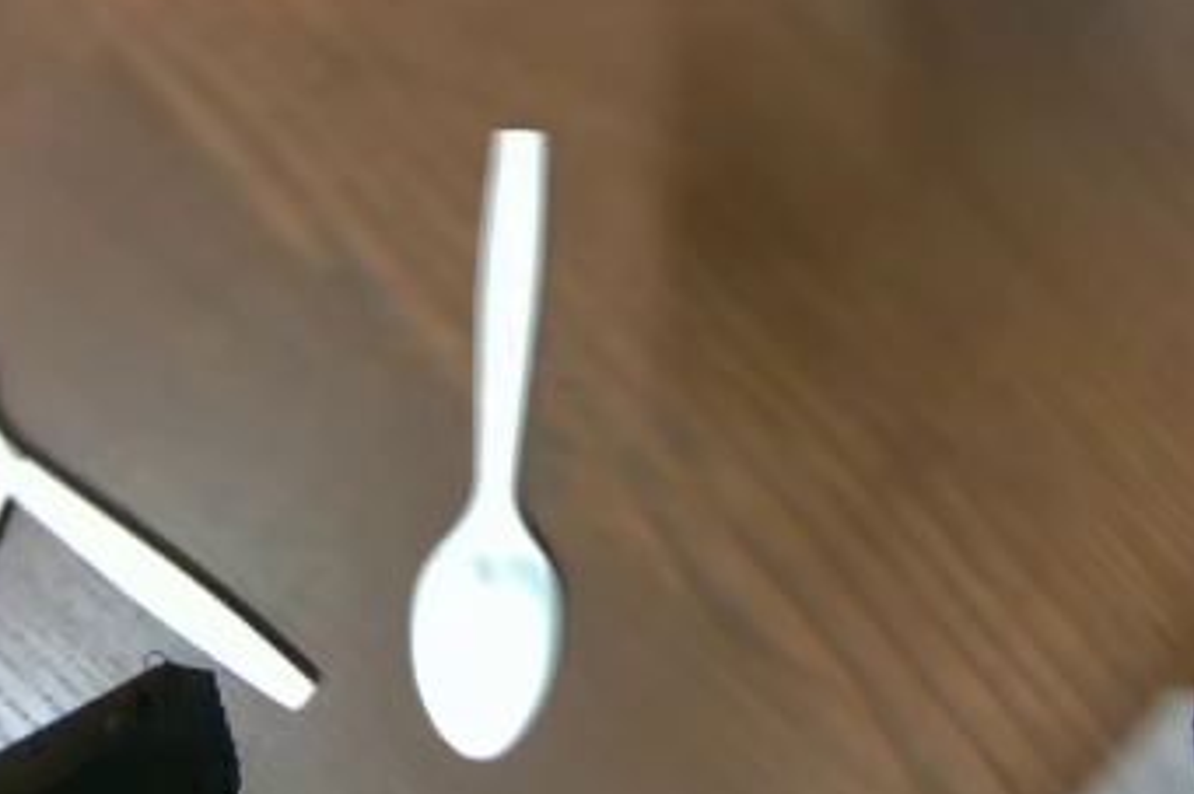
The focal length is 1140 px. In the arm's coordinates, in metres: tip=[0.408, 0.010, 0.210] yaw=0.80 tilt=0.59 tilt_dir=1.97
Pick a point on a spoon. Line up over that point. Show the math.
Spoon: pixel (481, 606)
Where the gripper would land: (495, 514)
Offset right in the image ~ -0.003 m
Offset up in the image ~ -0.024 m
Image right, in the arm's axes = (cos(yaw), sin(yaw)) = (cos(0.80), sin(0.80)) = (0.697, 0.717)
Image up, in the arm's axes = (-sin(yaw), cos(yaw)) = (-0.717, 0.697)
Move = offset right * image right + offset up * image up = -0.003 * (0.697, 0.717) + (-0.024) * (-0.717, 0.697) = (0.015, -0.019) m
Goal = tip + move = (0.408, 0.010) + (0.015, -0.019) = (0.423, -0.009) m
Length of the move = sqrt(0.015**2 + (-0.019)**2) = 0.024 m
Lined up before the move (within 0.02 m)? 0.024 >= 0.02, so no
